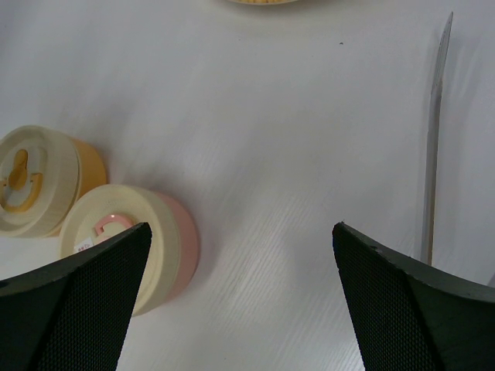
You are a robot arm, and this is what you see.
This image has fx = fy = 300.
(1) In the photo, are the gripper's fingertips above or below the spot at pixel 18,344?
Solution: Above.
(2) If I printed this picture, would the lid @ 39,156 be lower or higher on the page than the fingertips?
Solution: Higher.
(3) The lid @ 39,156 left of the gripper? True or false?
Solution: True.
